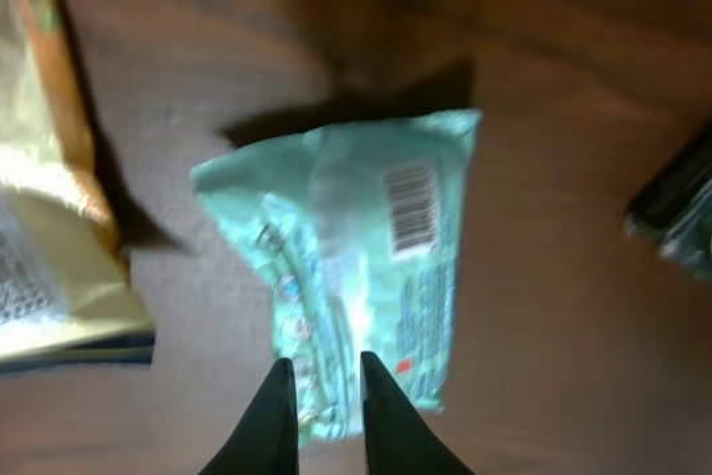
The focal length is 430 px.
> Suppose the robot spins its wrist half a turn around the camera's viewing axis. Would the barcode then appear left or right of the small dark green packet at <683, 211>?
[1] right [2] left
[1] right
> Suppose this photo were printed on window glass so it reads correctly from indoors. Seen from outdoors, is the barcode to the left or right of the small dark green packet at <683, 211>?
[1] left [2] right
[2] right
